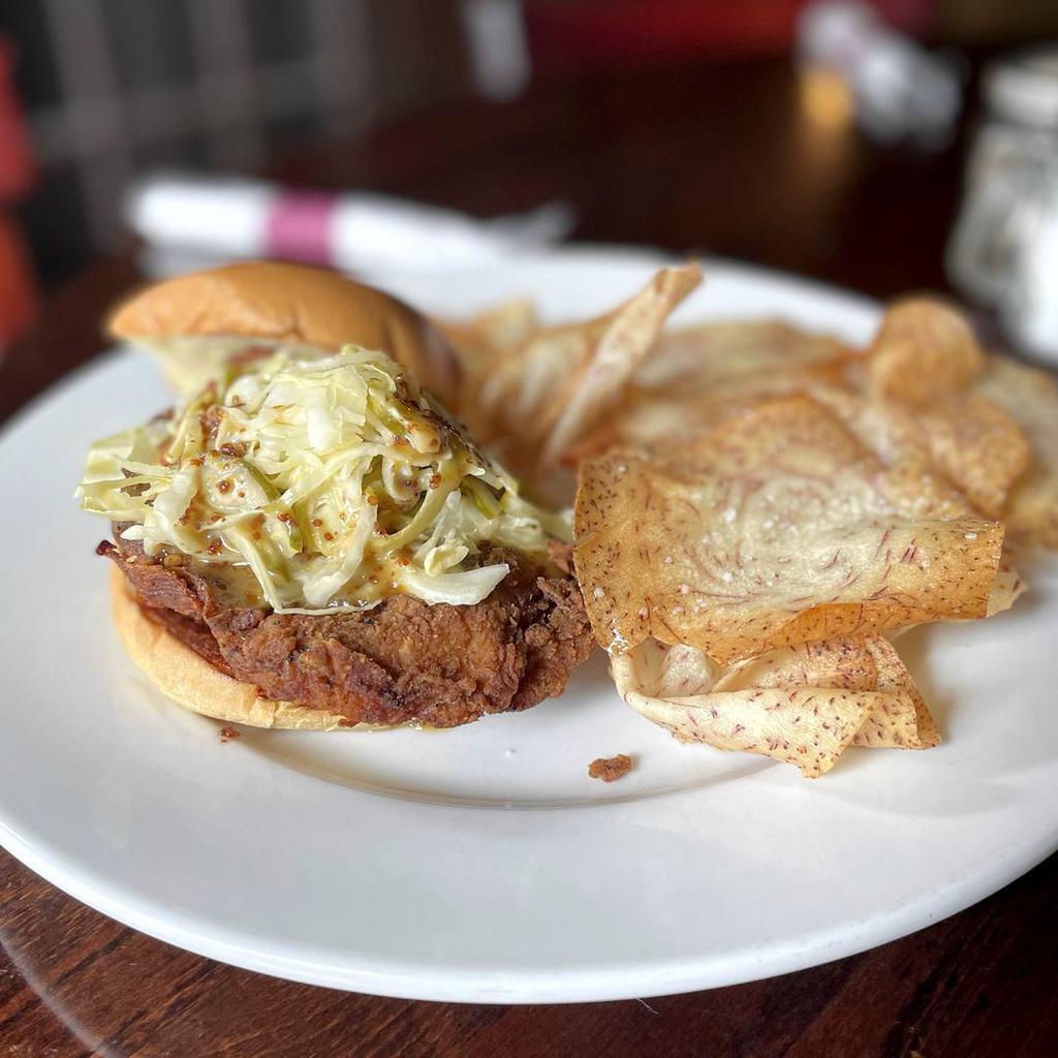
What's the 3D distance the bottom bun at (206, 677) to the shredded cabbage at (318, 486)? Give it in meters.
0.05 metres
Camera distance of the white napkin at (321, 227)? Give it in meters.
0.65 metres
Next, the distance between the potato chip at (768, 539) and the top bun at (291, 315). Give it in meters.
0.14 metres
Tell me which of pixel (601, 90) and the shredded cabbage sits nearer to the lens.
the shredded cabbage
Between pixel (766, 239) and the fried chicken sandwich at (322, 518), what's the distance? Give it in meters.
0.34 metres
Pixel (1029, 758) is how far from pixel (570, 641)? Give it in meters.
0.11 metres
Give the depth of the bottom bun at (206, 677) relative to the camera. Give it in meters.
0.39 metres
